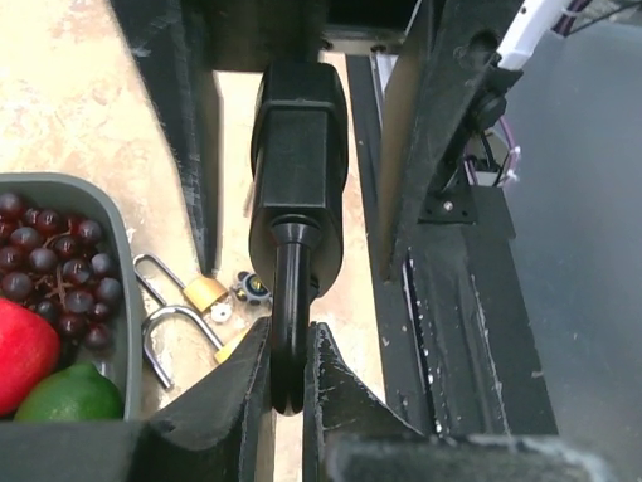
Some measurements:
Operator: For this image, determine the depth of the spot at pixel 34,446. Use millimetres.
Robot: 35mm.
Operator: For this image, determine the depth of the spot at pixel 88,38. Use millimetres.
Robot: 544mm.
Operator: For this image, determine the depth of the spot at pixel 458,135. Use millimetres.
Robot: 502mm.
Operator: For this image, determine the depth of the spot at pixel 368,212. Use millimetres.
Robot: 507mm.
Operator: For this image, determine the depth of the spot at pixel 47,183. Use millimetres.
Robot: 378mm.
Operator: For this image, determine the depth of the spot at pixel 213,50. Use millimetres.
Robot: 172mm.
